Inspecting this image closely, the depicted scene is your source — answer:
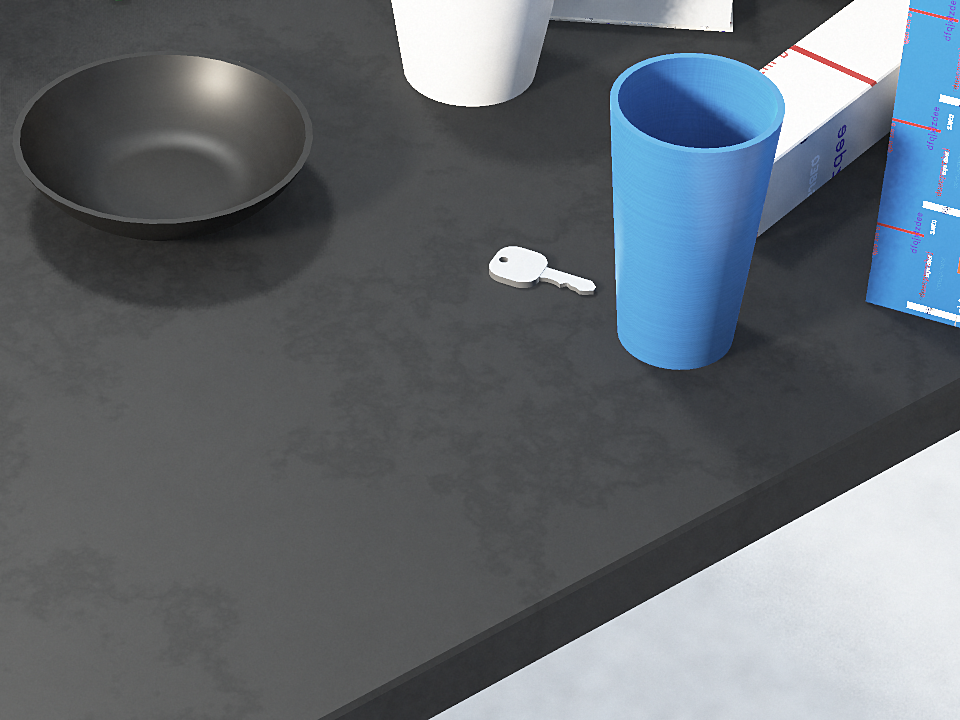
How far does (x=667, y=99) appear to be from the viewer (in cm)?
117.7

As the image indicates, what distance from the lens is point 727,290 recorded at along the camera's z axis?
1176 mm

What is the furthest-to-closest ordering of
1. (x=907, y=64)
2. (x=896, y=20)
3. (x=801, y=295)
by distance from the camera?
(x=896, y=20), (x=801, y=295), (x=907, y=64)

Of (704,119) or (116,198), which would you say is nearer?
(704,119)

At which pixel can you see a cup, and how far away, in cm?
(688, 200), 113.6 cm

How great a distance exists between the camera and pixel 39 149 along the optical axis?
126.4 cm

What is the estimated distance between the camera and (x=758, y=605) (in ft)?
7.515

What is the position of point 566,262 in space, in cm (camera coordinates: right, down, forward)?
(3.6, -4.0, 125.0)

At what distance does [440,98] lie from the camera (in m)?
1.335

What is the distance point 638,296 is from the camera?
46.45 inches

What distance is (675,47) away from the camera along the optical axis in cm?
137.7

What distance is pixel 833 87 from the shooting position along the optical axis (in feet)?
4.236

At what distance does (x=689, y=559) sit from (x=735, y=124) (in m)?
0.173

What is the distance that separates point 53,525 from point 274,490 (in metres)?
0.084

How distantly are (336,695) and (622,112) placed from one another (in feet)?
0.852

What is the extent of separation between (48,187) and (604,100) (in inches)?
10.09

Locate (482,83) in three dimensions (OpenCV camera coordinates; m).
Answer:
(0.001, -0.121, 1.325)

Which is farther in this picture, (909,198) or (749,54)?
(749,54)
